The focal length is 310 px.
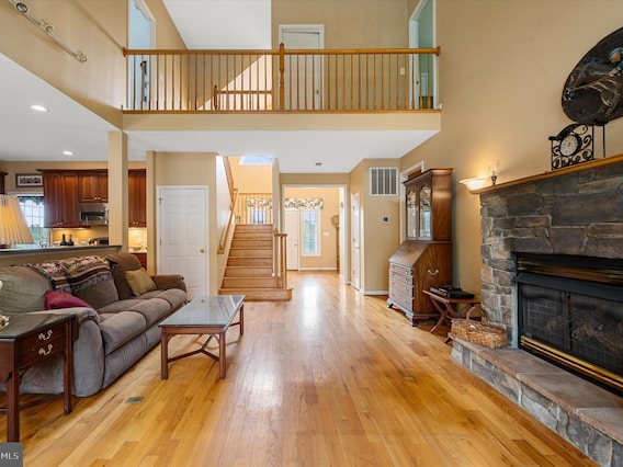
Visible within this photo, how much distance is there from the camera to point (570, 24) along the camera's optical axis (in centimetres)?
244

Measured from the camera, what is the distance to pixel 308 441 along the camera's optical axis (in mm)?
1856

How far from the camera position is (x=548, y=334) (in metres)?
2.52

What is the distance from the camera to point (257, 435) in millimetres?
1893

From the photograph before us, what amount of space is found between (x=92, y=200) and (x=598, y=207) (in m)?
7.36

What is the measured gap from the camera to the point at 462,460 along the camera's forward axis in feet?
5.70

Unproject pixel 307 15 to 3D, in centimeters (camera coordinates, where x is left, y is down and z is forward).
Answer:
(9, -415, 594)

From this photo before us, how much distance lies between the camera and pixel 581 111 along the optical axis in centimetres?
234

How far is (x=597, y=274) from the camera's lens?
213 centimetres

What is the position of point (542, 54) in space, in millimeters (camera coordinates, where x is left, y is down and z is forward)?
(-1925, -1502, 2696)

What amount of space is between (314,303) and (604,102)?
4358 millimetres

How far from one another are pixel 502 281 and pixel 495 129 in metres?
1.56

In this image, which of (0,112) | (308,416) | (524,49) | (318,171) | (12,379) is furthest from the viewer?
(318,171)

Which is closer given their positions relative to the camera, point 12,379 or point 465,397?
point 12,379

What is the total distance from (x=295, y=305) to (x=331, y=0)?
18.7 ft

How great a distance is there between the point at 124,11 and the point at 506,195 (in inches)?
213

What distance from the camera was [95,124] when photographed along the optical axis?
396 centimetres

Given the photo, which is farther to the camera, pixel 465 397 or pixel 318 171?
pixel 318 171

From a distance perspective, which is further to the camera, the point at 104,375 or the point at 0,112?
the point at 0,112

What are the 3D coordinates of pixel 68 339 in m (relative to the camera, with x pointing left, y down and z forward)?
(1.69, 0.74, 2.09)

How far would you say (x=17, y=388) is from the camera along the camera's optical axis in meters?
1.64

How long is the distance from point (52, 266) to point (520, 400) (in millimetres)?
4087

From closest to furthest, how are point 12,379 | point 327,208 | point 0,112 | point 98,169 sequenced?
point 12,379 < point 0,112 < point 98,169 < point 327,208
